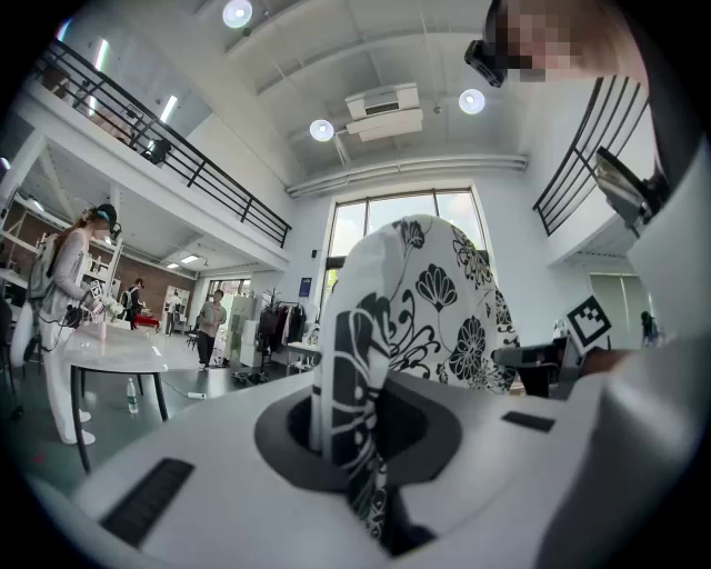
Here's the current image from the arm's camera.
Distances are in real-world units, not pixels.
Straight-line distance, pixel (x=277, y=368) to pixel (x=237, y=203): 3.5 meters.
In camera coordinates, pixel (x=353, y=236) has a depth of 4.0 meters.
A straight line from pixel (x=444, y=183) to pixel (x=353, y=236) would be 2.6 meters long.
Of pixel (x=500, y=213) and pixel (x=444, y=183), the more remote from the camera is pixel (x=444, y=183).
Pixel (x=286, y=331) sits 3.0 meters from the camera.
